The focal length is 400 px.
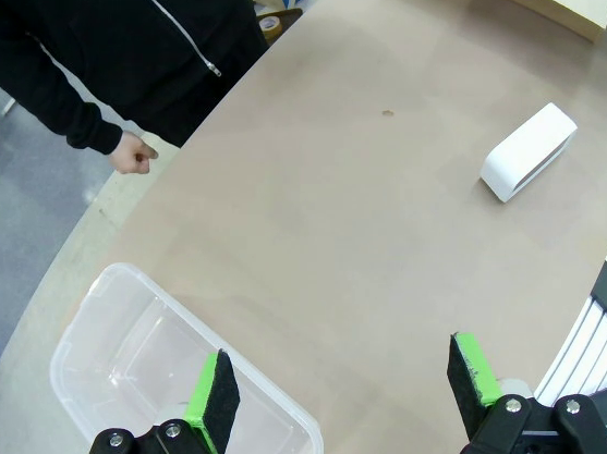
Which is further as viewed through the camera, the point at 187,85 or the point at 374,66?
the point at 187,85

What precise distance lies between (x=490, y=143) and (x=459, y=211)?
0.112 m

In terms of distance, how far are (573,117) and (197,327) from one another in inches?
22.60

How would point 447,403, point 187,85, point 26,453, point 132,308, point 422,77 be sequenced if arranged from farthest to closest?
point 26,453, point 187,85, point 422,77, point 132,308, point 447,403

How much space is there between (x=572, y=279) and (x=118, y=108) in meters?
0.811

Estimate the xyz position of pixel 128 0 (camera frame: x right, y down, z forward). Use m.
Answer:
(-0.273, -0.352, 0.498)

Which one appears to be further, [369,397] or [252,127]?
[252,127]

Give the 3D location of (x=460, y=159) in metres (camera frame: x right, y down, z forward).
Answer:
(0.205, -0.090, 0.484)

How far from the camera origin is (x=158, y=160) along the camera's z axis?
1.723m

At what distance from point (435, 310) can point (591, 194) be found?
27.1 centimetres

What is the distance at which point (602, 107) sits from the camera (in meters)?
0.455

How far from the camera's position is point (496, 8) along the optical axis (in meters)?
0.548

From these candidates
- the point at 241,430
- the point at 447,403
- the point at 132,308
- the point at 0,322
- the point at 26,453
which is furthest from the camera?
the point at 0,322

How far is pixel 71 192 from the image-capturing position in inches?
71.16

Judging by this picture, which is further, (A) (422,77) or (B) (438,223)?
(A) (422,77)

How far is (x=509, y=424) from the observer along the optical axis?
0.260 feet

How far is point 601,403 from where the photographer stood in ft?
1.454

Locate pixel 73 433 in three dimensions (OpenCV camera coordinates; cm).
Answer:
(-108.5, 95.1, 143.6)

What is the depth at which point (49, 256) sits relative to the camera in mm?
1730

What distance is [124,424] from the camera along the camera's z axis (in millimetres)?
446

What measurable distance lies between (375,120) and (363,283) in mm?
228

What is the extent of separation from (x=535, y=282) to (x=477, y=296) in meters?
0.078

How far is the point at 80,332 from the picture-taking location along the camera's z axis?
17.11 inches
